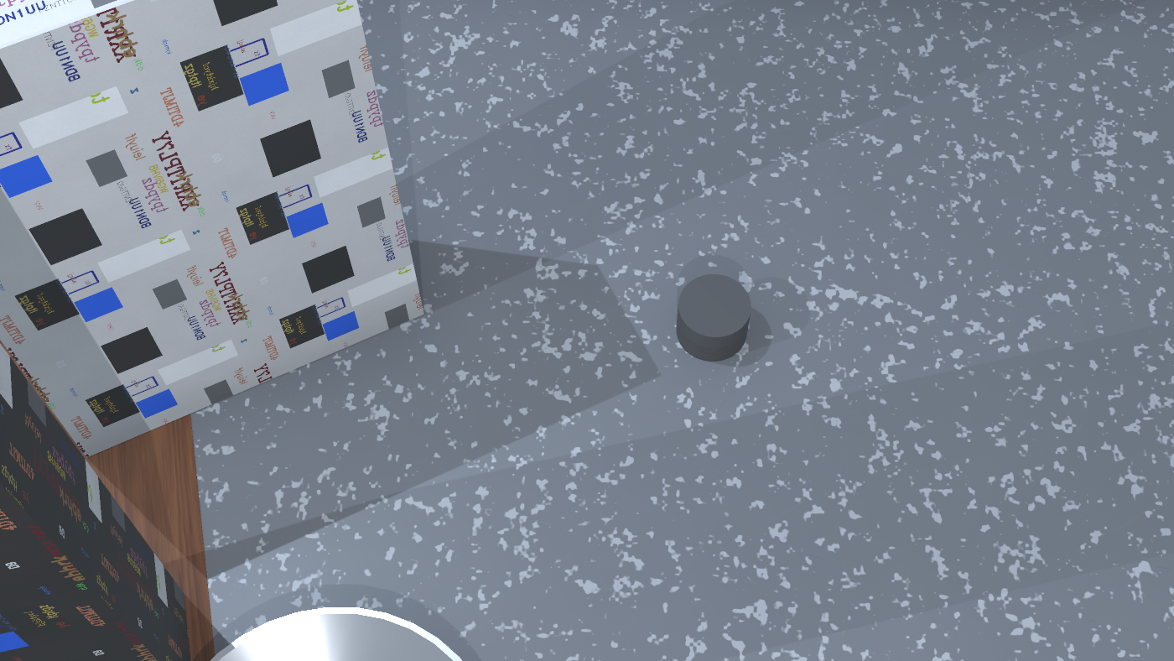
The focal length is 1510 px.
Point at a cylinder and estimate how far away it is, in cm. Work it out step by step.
Pixel: (713, 317)
Edge pixels: (705, 359), (719, 274)
Size in pixels = √((719 − 705)² + (359 − 274)²) = 86 px
Real size ≈ 4.4 cm
Distance from the camera = focal length × real size / size in pixels = 1510 × 4.4 / 86 = 77.3 cm
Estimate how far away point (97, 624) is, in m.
0.586
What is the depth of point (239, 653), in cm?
68.4
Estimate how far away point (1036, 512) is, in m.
0.735
